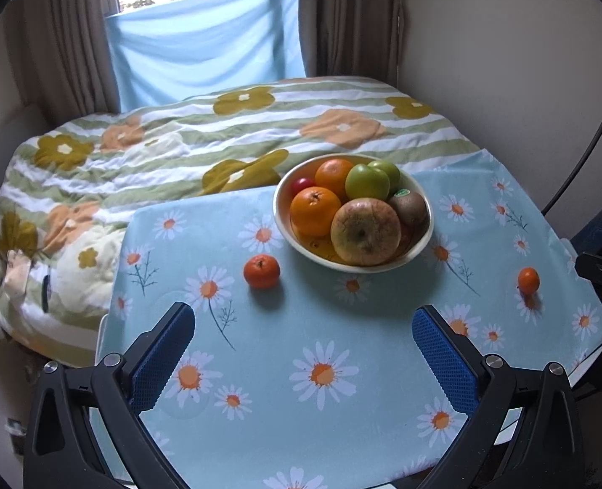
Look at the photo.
What distance separates the light blue daisy cloth seen at (306, 377) from the camera in cm? Answer: 22.4 centimetres.
Estimate how far from the lens the flowered quilt seen at (180, 141) is. (in cm) Answer: 80.2 centimetres.
Compare the depth of point (454, 417) and point (521, 159); which is closer to the camera? Answer: Point (454, 417).
Which one is less deep in the scene, point (143, 301) or point (86, 265)? Answer: Point (143, 301).
what is distance between the flowered quilt seen at (180, 141) and point (511, 251)
(in cm) Answer: 97.6 centimetres.
What's the range from the camera to the cream bowl seen at (424, 234) in cm? Answer: 27.8 centimetres.
